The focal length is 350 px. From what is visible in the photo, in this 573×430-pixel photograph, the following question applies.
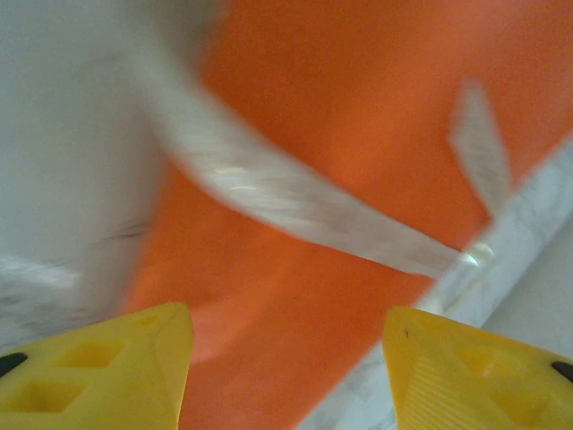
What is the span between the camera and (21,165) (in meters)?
0.098

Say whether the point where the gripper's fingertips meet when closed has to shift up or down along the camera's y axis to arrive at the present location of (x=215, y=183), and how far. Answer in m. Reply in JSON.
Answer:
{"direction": "up", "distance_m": 0.041}

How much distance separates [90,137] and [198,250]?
0.056 m

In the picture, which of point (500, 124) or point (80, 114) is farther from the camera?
point (500, 124)

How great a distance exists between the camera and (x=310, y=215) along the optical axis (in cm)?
15.4

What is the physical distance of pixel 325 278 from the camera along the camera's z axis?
18.2cm

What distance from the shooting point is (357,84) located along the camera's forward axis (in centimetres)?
13.4

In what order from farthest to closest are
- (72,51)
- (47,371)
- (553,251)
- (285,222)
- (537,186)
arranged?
(553,251)
(537,186)
(285,222)
(72,51)
(47,371)

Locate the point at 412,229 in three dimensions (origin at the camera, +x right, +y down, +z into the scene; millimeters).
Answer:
(73, 9, 201)

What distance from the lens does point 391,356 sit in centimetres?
8.9

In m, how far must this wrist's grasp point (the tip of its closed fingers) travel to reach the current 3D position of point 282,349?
0.107

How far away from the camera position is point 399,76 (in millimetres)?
143

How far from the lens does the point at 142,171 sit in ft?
0.392

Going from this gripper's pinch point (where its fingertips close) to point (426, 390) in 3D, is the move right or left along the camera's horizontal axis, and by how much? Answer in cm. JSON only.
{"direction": "right", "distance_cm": 2.7}

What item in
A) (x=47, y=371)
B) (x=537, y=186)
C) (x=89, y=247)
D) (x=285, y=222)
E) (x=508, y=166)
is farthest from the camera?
(x=537, y=186)

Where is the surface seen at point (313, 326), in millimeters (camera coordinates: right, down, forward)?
(16, 64, 198)

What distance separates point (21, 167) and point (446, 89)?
0.170m

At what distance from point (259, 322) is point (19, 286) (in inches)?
3.85

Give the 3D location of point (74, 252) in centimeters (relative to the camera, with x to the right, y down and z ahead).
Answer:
(-7.2, 1.3, 11.9)

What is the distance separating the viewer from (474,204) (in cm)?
22.0

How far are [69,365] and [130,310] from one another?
0.252ft

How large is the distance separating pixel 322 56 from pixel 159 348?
10.4cm

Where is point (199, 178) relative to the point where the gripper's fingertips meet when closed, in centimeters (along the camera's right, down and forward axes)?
(-3.3, -4.3, 3.5)

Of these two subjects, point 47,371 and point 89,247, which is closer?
point 47,371

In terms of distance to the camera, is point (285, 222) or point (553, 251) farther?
point (553, 251)

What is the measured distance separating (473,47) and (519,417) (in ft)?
0.515

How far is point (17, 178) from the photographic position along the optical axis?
0.099 m
